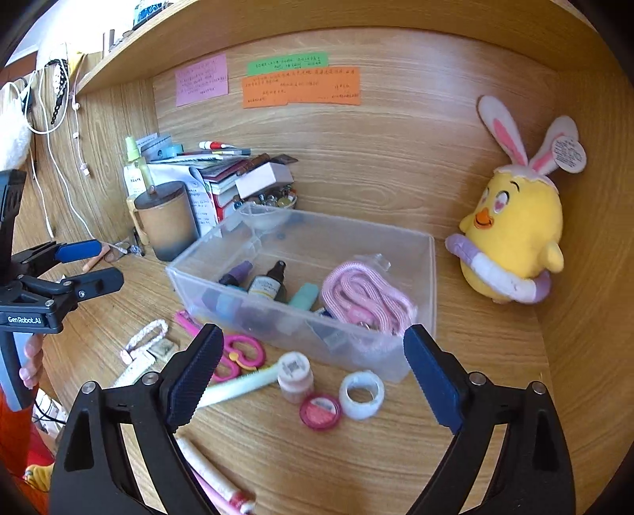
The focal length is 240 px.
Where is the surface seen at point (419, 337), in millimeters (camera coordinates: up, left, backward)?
(-31, -45, -93)

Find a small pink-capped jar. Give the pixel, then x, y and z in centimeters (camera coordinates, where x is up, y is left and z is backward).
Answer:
(295, 376), at (-8.5, 1.2, -16.8)

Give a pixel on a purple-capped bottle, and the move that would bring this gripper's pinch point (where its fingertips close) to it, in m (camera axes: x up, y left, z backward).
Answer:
(237, 273), offset (0.022, 0.095, -0.170)

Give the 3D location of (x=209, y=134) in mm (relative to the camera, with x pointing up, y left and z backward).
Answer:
(265, 211, -422)

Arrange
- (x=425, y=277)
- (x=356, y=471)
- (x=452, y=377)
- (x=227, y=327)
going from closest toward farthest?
(x=452, y=377) < (x=356, y=471) < (x=425, y=277) < (x=227, y=327)

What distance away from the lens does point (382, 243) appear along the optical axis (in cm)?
29.7

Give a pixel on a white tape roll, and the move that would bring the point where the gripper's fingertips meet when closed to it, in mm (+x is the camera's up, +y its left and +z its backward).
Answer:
[361,393], offset (-83, -44, -69)

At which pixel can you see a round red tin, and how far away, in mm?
(319, 411), 178 mm

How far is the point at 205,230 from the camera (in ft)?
1.370

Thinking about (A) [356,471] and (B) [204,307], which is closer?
(A) [356,471]

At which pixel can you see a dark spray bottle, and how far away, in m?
[270, 283], 0.255 m

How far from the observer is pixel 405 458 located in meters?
0.142

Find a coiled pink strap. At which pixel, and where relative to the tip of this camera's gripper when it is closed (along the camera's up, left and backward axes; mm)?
[365, 301], offset (-5, -55, -126)

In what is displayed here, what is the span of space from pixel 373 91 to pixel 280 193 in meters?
0.227

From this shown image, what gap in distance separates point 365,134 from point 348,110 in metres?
0.047

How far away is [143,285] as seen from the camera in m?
0.321

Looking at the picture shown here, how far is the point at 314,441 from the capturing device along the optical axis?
0.163m

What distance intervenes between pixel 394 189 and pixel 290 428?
36.2 cm

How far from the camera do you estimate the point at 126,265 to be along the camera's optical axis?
36.3 centimetres

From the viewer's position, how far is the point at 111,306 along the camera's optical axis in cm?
28.2

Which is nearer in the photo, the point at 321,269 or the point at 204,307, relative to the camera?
the point at 204,307

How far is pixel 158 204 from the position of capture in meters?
0.298

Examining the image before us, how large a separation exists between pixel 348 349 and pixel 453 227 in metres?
0.306
